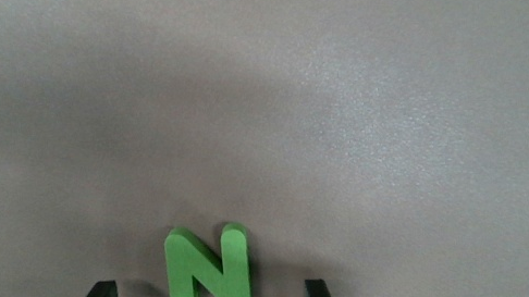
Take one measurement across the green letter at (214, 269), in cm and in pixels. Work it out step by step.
True size ≈ 2.9 cm
Edges: (168, 274), (248, 266)
Size in pixels = √((248 - 168)² + (274 - 266)²) = 80 px
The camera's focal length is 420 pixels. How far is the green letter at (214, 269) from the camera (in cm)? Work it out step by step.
Depth = focal length · true size / size in pixels = 420 · 2.9 / 80 = 15.2 cm
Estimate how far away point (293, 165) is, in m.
0.155
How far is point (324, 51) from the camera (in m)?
0.151
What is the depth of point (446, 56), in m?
0.151
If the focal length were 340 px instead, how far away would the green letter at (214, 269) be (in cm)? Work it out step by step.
Depth = focal length · true size / size in pixels = 340 · 2.9 / 80 = 12.3 cm
